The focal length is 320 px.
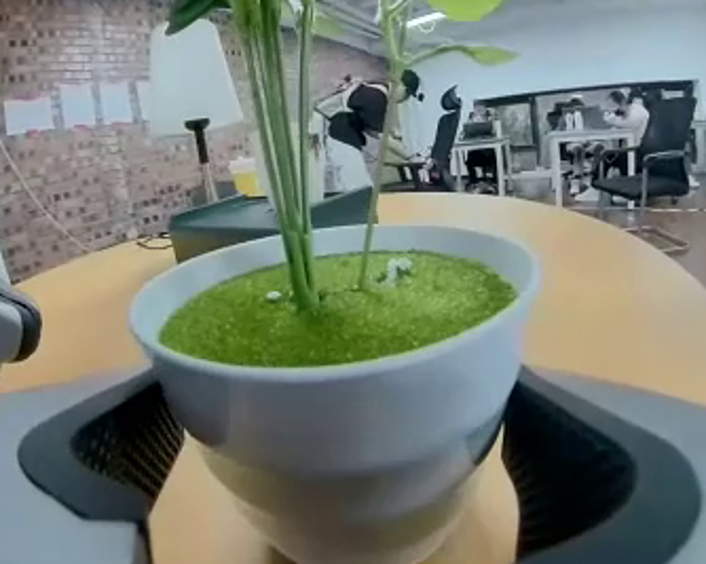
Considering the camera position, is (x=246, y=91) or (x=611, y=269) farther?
(x=246, y=91)

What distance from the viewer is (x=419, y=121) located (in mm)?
4682

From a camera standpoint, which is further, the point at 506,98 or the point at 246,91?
the point at 506,98

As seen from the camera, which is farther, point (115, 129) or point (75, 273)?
point (115, 129)

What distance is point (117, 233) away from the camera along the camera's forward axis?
193.5 centimetres

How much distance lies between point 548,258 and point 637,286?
0.304ft

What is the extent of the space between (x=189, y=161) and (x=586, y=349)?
2774mm

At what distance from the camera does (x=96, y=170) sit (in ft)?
5.63

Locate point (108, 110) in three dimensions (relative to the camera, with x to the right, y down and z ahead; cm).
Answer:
(-171.3, -111.6, 167.6)

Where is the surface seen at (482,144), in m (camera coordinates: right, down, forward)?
(1.390, -1.399, 3.036)

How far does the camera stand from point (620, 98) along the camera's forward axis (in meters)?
2.27

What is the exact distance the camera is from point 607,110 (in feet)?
7.93

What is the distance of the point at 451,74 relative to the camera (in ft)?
14.42

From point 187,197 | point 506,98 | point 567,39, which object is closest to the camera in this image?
point 187,197

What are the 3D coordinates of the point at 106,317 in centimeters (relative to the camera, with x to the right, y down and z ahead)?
(-27.4, 5.1, 31.3)

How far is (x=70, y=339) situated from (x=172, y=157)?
2.43 m

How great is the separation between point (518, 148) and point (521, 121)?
46.2 cm

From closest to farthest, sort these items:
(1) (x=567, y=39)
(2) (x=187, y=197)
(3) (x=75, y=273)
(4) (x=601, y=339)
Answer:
(4) (x=601, y=339), (3) (x=75, y=273), (2) (x=187, y=197), (1) (x=567, y=39)

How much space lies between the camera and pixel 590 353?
17.3 cm

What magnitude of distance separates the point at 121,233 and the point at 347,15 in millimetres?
3657

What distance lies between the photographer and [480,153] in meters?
3.97

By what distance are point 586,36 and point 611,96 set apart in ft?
6.29

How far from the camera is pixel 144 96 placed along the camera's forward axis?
1.86 m
